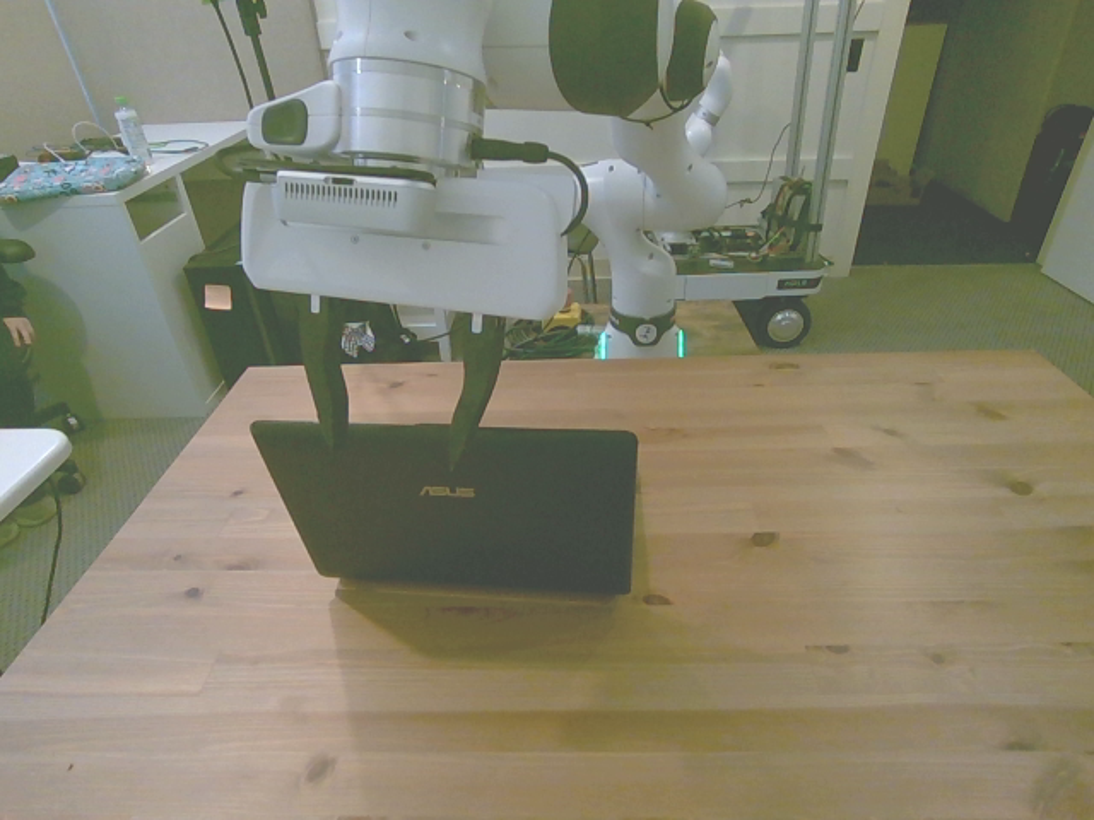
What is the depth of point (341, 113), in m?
0.347
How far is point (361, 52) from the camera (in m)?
0.335
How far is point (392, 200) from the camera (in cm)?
37.6
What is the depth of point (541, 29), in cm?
38.6
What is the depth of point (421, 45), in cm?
33.4
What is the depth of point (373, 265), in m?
0.385
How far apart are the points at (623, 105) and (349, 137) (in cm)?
16.9
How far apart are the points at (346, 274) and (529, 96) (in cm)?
16.3
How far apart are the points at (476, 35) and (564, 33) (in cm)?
5.5
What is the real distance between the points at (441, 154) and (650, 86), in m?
0.145
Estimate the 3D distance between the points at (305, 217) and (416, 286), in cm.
8.0
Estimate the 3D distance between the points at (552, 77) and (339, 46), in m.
0.126
